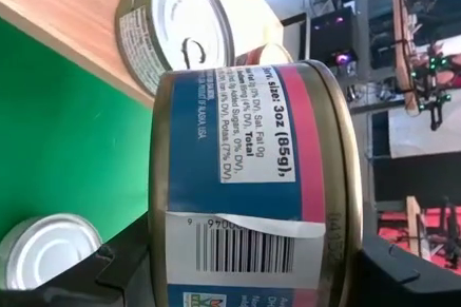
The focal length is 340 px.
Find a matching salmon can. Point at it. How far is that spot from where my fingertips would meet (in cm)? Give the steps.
Where the fingertips would meet: pixel (243, 219), depth ≈ 10.9 cm
Matching salmon can: pixel (255, 188), depth ≈ 7.7 cm
Forward = object depth - fingertip depth = 7.7 - 10.9 = -3.2 cm
Right of the fingertips ≈ 0.0 cm
Down from the fingertips ≈ -1.2 cm
Total distance = √(forward² + right² + down²) = √((-3.2)² + 0.0² + (-1.2)²) = 3.4 cm
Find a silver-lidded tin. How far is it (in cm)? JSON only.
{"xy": [173, 26], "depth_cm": 20.9}
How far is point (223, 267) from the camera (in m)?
0.078
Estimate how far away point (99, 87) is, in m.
0.374
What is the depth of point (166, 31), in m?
0.202
